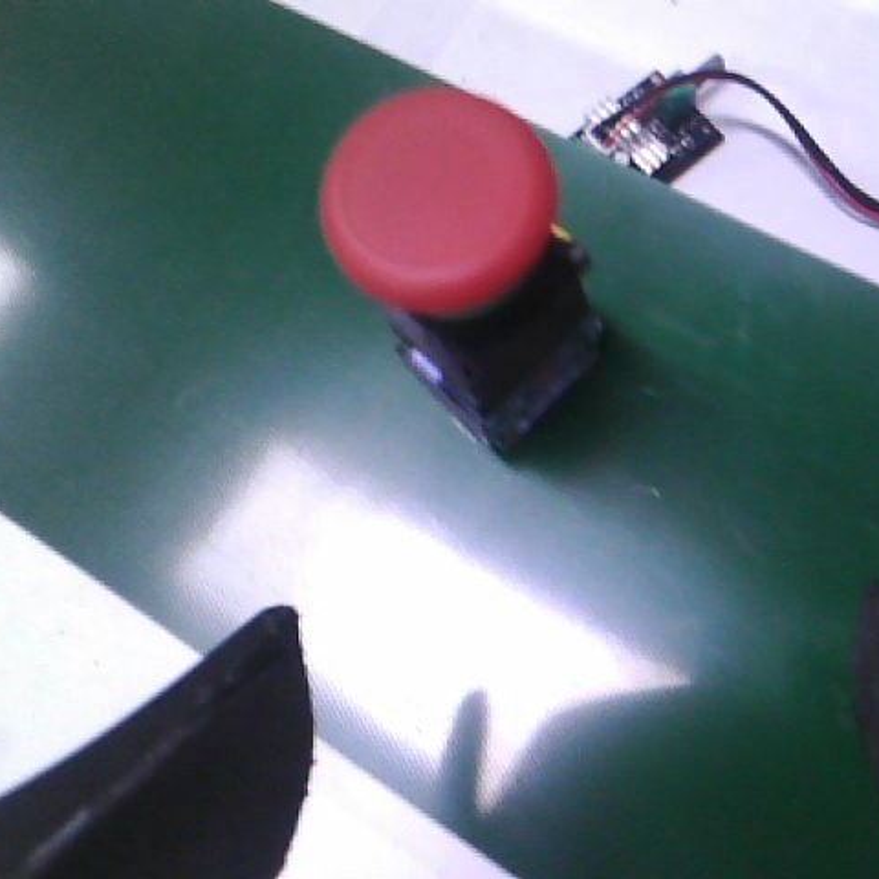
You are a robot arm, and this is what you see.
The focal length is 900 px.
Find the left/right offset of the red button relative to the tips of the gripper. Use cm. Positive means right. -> -2.2
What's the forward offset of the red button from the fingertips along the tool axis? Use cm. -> 3.4
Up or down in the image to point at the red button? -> up
